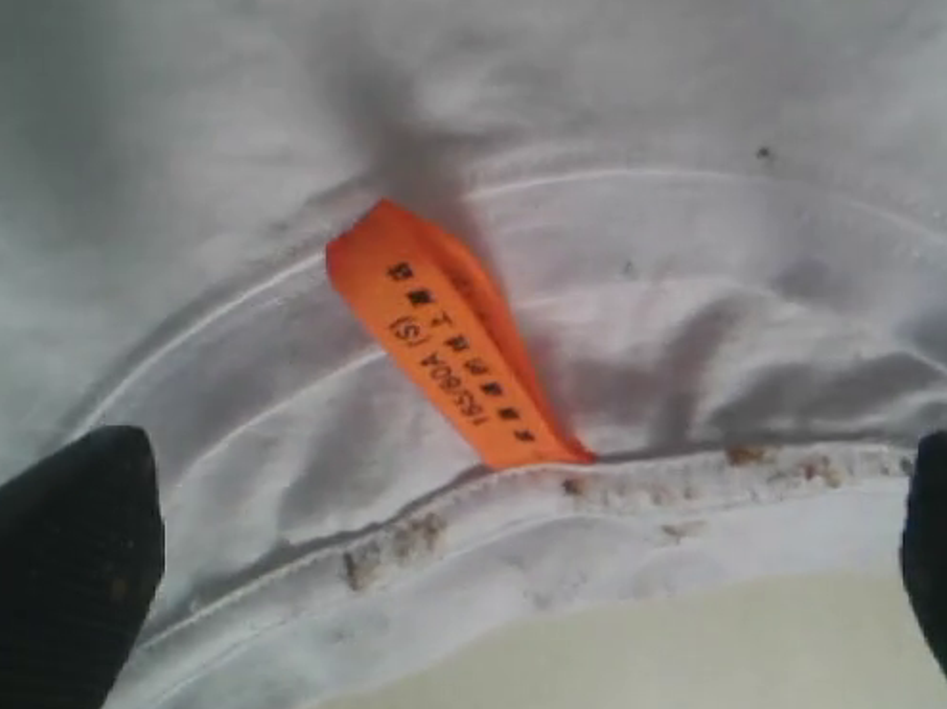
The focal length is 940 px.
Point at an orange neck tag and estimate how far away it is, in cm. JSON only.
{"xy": [449, 332], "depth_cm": 12.6}
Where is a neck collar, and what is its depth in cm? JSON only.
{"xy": [687, 485], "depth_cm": 14.2}
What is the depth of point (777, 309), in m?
0.14
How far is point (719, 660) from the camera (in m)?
0.16
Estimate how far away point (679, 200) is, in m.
0.14
